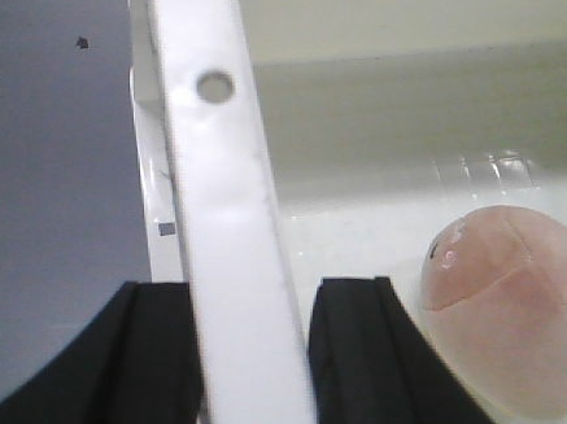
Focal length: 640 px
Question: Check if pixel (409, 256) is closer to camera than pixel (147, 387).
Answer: No

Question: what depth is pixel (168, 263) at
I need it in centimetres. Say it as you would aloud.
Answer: Twenty-three centimetres

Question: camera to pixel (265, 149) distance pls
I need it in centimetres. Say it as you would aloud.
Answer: Ten centimetres

